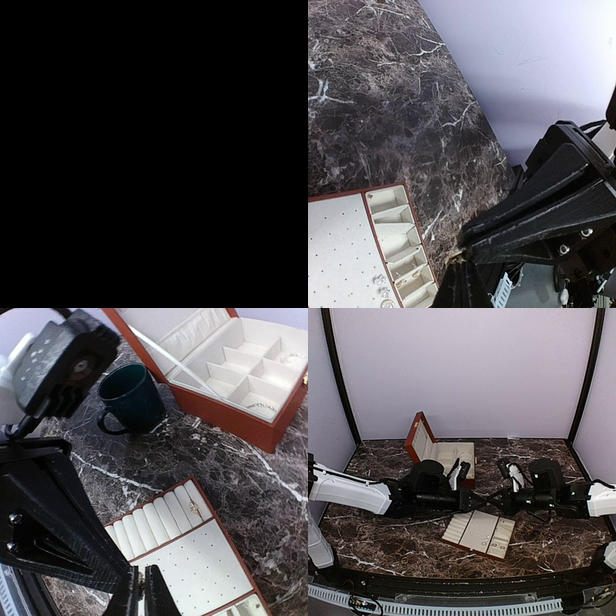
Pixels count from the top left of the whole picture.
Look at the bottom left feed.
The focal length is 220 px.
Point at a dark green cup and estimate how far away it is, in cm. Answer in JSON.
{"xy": [130, 394], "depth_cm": 30.0}
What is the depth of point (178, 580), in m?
0.20
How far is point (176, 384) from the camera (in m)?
0.31
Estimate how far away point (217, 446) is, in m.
0.29
